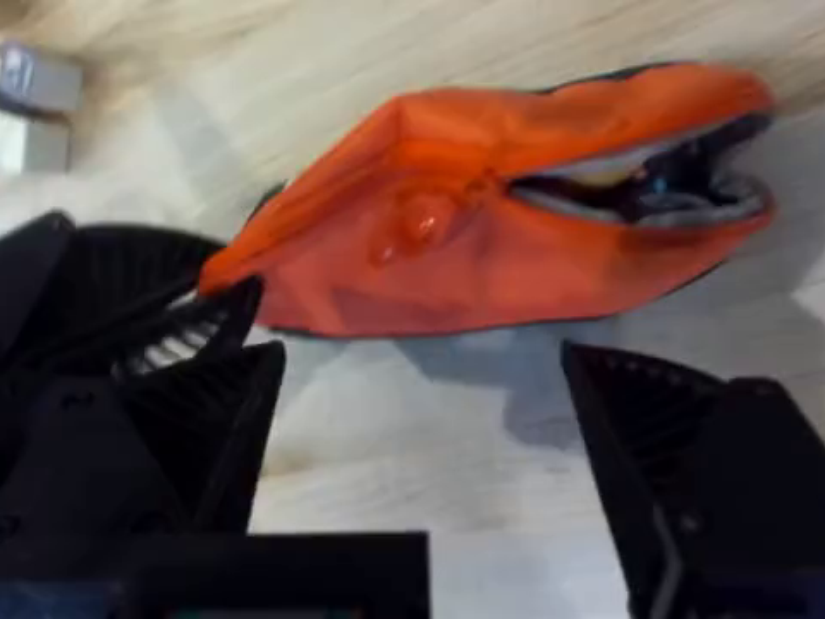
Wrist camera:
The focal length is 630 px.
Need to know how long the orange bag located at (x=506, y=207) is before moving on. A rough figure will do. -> 17 cm
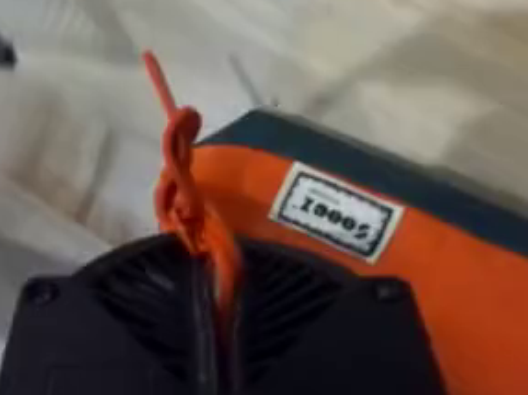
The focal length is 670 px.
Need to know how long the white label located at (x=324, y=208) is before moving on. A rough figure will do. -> 4 cm
